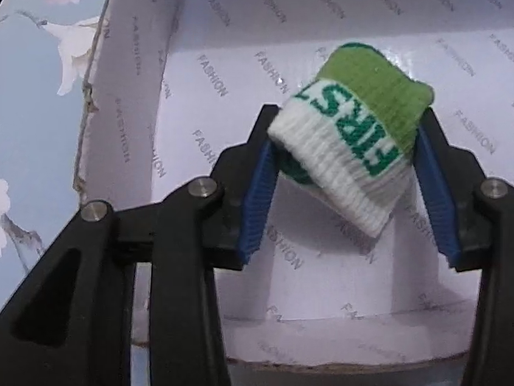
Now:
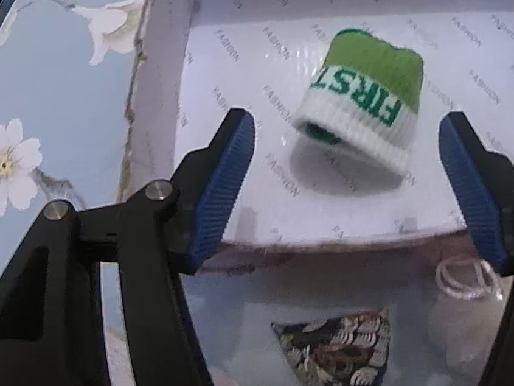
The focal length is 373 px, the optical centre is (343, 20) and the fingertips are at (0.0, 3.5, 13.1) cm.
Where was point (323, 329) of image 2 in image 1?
out of view
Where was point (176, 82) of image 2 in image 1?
[149, 123]
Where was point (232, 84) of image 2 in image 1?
[216, 126]
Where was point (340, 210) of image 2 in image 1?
[352, 284]
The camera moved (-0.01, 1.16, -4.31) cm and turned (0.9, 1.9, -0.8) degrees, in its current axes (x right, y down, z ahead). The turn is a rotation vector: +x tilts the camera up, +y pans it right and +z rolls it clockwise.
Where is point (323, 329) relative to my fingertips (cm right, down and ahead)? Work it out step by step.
In image 1: out of view, so can't triangulate
Estimated depth ≈ 10.8 cm
Right of the camera ≈ -0.8 cm
Down from the camera ≈ 12.0 cm
Offset = (right, down, depth) − fingertips = (-0.8, 12.0, 10.8) − (0.0, 3.5, 13.1) = (-0.8, 8.5, -2.3) cm
Would the fingertips close on that exact spot? no
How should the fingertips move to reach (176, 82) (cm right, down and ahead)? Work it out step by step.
In image 1: (149, 123)
Lens distortion: too large to triangulate
Estimated depth ≈ 17.2 cm
Right of the camera ≈ -8.4 cm
Down from the camera ≈ 3.1 cm
Offset = (right, down, depth) − fingertips = (-8.4, 3.1, 17.2) − (0.0, 3.5, 13.1) = (-8.4, -0.4, 4.1) cm
Would the fingertips close on that exact spot? no
